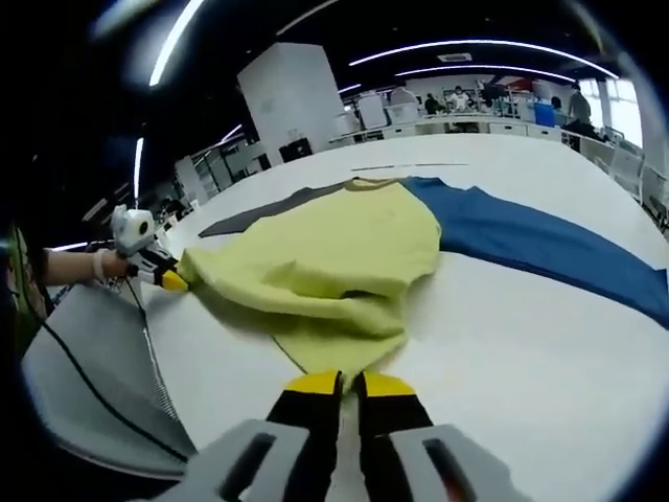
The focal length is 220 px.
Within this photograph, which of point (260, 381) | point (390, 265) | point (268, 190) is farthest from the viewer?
point (268, 190)

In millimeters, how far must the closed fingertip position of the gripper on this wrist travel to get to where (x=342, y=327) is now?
26

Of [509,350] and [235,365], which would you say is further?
[235,365]

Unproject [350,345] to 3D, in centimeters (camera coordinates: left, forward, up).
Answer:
(-0.2, 13.4, -5.0)

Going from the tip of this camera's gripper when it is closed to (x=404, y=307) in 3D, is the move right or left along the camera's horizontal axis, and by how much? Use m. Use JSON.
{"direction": "right", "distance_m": 0.029}

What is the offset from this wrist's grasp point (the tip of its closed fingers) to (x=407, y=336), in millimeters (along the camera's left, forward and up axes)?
(-27, 4, 12)

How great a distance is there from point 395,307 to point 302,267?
0.075 metres

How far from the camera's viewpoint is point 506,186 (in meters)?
0.257

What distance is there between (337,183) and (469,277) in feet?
1.196

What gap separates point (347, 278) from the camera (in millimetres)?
145

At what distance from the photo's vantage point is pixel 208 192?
496.9cm

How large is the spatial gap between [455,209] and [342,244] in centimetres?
14.0

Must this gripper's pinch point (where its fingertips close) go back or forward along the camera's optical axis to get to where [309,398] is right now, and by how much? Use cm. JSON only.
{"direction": "back", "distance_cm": 4.9}

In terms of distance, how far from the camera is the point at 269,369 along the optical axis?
13.9 cm

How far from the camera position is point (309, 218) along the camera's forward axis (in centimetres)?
33.0

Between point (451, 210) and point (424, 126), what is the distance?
2616 millimetres

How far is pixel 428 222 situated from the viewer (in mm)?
219

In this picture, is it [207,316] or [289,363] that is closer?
[289,363]

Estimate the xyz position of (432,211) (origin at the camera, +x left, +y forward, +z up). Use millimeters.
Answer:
(-100, 240, 66)

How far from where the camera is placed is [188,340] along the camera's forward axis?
0.188 metres

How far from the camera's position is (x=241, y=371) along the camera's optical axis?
14.3cm

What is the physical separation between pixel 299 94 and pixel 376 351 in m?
3.199

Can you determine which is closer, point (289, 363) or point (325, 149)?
point (289, 363)

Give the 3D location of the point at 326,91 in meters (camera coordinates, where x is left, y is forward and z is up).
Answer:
(0.303, 2.491, 2.619)

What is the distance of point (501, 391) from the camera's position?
0.082m

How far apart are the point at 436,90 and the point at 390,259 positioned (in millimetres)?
6253

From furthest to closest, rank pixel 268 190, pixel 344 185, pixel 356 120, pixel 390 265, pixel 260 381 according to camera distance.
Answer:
pixel 356 120, pixel 268 190, pixel 344 185, pixel 390 265, pixel 260 381
